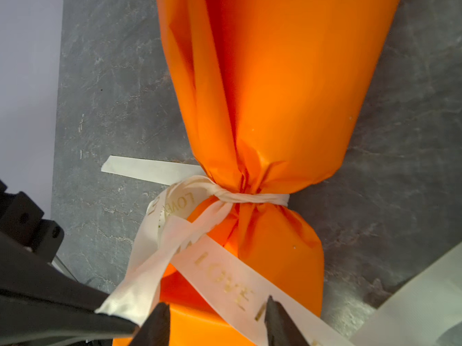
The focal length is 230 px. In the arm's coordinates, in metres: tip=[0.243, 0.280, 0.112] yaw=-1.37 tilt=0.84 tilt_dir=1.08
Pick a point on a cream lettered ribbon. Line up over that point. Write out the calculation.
Cream lettered ribbon: at (450, 289)
Spot straight below the gripper: (240, 299)
Gap right in the image ≈ 0.076 m
Gap up in the image ≈ -0.002 m
Image right, in the arm's axes = (cos(yaw), sin(yaw)) = (cos(-1.37), sin(-1.37)) = (0.199, -0.980)
Image up, in the arm's axes = (-sin(yaw), cos(yaw)) = (0.980, 0.199)
Move = gap right × image right + gap up × image up = 0.076 × (0.199, -0.980) + (-0.002) × (0.980, 0.199) = (0.013, -0.075) m
New position = tip + move = (0.243, 0.280) + (0.013, -0.075) = (0.256, 0.205) m
Length of the move = √(0.013² + (-0.075)²) = 0.076 m
Lined up to begin with (within 0.02 m)? 0.076 ≥ 0.02, so no
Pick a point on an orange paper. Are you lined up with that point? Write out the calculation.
Orange paper: at (272, 53)
Spot straight below the gripper: (240, 299)
Gap right in the image ≈ 0.015 m
Gap up in the image ≈ 0.107 m
Image right, in the arm's axes = (cos(yaw), sin(yaw)) = (cos(-1.37), sin(-1.37)) = (0.199, -0.980)
Image up, in the arm's axes = (-sin(yaw), cos(yaw)) = (0.980, 0.199)
Move = gap right × image right + gap up × image up = 0.015 × (0.199, -0.980) + 0.107 × (0.980, 0.199) = (0.108, 0.007) m
New position = tip + move = (0.243, 0.280) + (0.108, 0.007) = (0.351, 0.287) m
Length of the move = √(0.108² + 0.007²) = 0.108 m
Lined up (within 0.02 m)? 0.108 ≥ 0.02, so no
